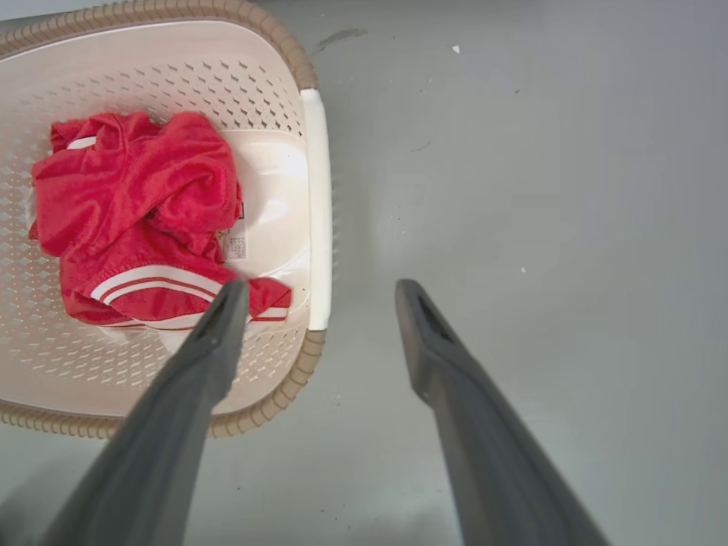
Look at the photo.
Give the depth of the spot at (4, 402) relative to the camera. [cm] Reply in plain English.

I'd say 20.7 centimeters.

Find the depth of the spot at (147, 428). [cm] Reply in plain English.

About 6.5 centimeters from the camera.

Work out how far the spot at (589, 282) is from the camera's viewpoint. [cm] Reply in plain English.

I'd say 33.0 centimeters.

